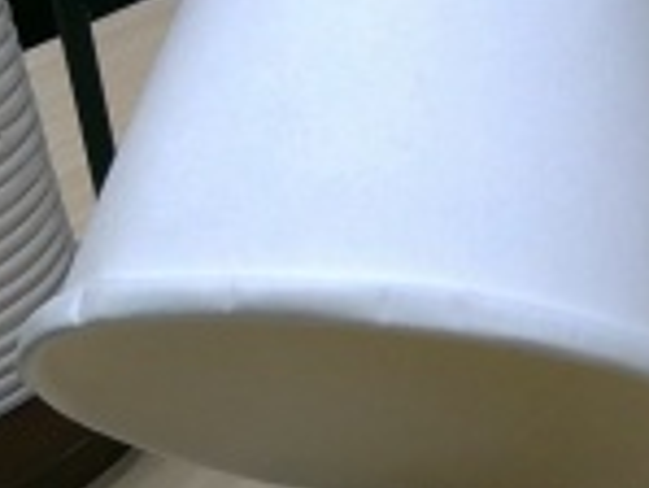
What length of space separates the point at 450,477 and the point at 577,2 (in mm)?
56

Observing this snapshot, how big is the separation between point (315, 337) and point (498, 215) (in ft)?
0.052

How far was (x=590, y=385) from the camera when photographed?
69mm

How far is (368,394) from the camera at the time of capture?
0.087 metres

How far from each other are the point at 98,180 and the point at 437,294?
0.156m

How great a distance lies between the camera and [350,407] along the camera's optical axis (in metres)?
0.091

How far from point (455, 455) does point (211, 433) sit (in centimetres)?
2.7

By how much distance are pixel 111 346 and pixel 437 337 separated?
0.033 metres

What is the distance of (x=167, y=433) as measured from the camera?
108 mm

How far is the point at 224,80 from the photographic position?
8.0cm

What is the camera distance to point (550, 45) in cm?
7.6

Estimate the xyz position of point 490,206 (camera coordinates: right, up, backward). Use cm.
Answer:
(1.2, 0.3, -6.8)

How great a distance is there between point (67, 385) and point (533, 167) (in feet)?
0.175

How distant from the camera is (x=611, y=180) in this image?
0.239 ft

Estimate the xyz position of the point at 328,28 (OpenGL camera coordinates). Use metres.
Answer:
(0.000, 0.018, -0.078)

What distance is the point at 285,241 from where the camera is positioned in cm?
6.8

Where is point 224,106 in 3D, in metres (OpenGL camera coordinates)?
(-0.008, 0.011, -0.078)

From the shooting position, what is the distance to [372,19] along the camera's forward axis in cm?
7.7
